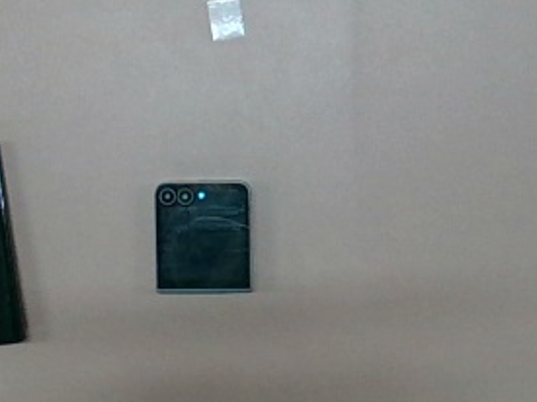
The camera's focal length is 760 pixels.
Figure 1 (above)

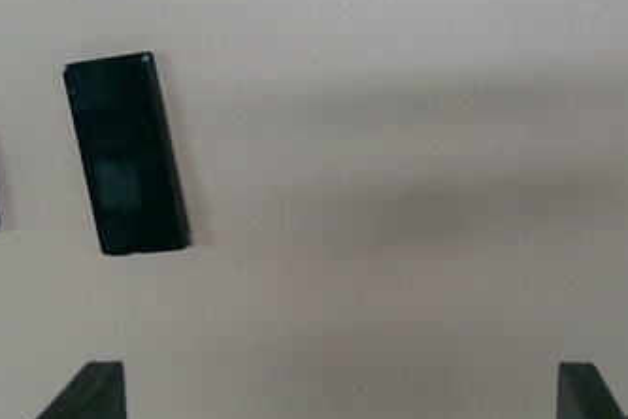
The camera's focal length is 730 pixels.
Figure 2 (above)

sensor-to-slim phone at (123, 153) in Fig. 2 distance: 566 mm
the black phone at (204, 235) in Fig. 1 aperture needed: 69 mm
